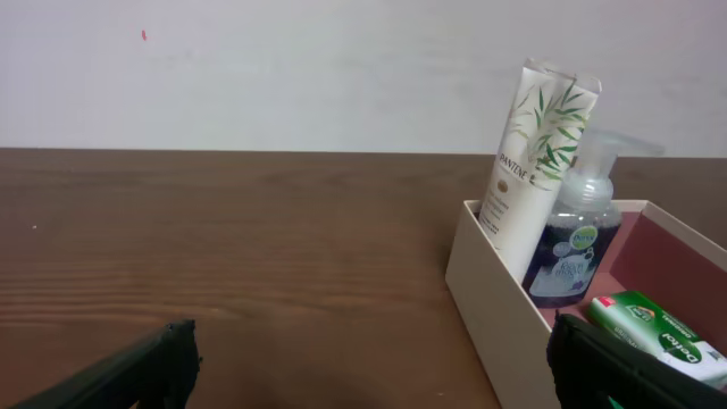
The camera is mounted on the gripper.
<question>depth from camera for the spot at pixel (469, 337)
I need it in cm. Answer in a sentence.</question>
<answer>From the lens, the spot at pixel (469, 337) is about 31.0 cm away.</answer>
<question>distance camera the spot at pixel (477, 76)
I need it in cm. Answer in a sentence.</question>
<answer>The z-distance from the camera to the spot at pixel (477, 76) is 58.5 cm.</answer>
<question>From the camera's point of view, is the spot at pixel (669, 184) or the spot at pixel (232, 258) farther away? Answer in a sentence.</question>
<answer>Between the spot at pixel (232, 258) and the spot at pixel (669, 184), the greater distance from the camera belongs to the spot at pixel (669, 184).</answer>
